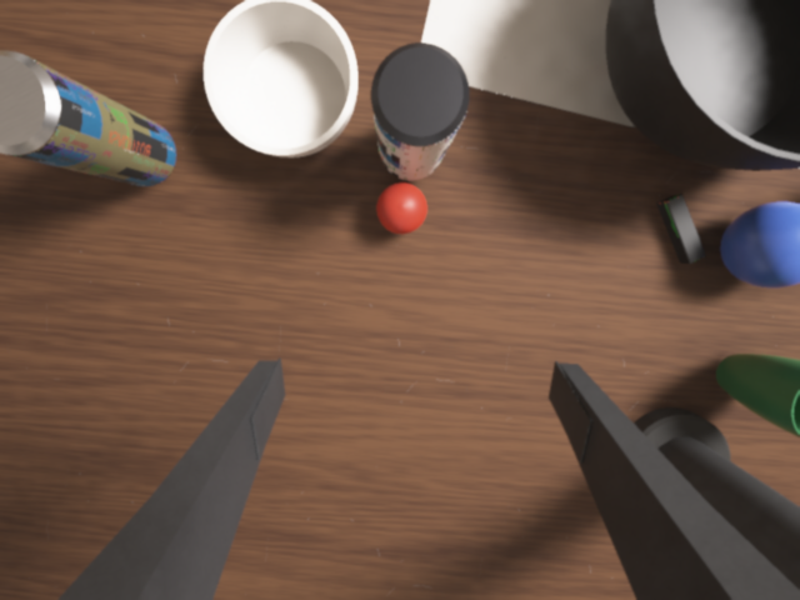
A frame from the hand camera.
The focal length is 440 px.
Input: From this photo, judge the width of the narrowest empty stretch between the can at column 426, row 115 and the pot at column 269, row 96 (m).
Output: 0.021 metres.
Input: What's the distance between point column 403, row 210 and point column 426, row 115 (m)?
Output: 0.104 metres.
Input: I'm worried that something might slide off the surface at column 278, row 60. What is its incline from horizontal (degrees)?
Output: 0°.
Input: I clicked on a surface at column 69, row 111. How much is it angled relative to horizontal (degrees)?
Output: 90°.
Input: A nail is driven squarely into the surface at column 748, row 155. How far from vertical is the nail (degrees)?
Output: 89°.
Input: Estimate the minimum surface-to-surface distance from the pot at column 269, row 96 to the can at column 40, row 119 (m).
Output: 0.052 metres.
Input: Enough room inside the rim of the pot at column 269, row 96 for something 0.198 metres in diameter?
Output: No.
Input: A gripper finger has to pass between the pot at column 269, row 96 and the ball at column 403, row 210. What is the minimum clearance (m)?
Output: 0.053 metres.
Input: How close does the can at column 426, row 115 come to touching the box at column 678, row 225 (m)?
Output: 0.185 metres.
